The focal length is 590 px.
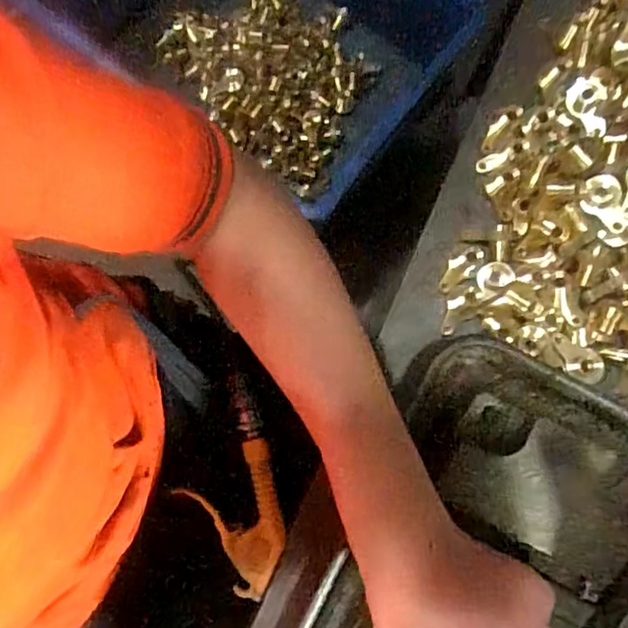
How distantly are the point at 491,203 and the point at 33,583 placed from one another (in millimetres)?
414

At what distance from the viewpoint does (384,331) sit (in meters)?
0.459

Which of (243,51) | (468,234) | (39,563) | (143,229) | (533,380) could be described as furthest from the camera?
(243,51)

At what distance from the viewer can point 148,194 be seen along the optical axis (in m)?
0.270

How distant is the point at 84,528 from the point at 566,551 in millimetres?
315

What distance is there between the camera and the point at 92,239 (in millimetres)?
279

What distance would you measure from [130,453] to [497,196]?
0.352 metres

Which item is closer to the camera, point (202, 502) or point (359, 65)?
point (202, 502)

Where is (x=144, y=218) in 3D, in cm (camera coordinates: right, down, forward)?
(-8.1, -4.6, 27.7)

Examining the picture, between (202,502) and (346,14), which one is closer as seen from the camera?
(202,502)

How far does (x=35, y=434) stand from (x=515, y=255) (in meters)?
0.355

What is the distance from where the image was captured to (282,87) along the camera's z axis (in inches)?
26.95

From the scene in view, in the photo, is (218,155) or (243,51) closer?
(218,155)

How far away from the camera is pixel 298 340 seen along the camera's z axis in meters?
0.315

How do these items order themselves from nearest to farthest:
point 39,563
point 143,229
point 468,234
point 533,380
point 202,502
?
point 143,229
point 39,563
point 533,380
point 468,234
point 202,502

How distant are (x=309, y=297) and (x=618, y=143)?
29.1 cm

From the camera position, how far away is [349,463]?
32.0cm

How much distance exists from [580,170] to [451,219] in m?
0.097

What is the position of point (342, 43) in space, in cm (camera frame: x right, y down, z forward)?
(3.5, -33.8, 73.8)

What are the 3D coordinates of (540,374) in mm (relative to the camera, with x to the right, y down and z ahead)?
(151, 40, 410)

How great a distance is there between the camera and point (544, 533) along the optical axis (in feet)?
1.221

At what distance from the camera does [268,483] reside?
1.698 ft

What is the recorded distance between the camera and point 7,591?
12.54 inches
